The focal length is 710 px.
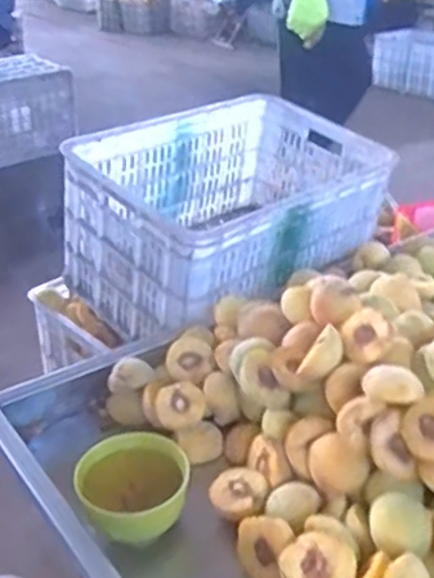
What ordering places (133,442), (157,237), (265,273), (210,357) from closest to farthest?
(133,442) → (210,357) → (157,237) → (265,273)

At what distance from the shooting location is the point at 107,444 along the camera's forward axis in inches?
29.43

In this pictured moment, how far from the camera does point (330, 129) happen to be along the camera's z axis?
1355 mm

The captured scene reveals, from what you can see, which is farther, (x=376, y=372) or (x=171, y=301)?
(x=171, y=301)

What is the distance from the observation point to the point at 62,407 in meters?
0.86

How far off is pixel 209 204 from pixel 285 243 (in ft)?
1.17

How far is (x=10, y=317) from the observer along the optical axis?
5.409ft

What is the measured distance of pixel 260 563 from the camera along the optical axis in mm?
661

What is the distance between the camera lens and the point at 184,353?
0.88 meters

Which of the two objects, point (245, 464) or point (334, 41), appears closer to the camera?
point (245, 464)

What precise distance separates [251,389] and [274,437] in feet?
0.18

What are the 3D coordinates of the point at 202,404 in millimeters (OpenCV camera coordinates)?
(-16, 125, 802)

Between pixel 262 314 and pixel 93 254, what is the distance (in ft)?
1.34

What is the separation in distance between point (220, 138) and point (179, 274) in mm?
455

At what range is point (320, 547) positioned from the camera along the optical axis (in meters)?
0.62

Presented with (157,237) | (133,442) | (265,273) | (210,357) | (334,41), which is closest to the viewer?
(133,442)

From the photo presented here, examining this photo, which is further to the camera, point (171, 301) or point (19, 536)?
point (19, 536)

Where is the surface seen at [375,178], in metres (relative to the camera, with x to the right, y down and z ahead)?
(0.271, -0.190, 1.206)

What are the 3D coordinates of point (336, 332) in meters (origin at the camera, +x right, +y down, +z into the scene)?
(0.124, 0.044, 0.747)

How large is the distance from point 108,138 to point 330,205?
38.7cm

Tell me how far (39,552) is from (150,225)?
56.6 cm

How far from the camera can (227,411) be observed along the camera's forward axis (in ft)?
2.71

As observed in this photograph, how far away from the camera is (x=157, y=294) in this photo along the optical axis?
106.7 cm
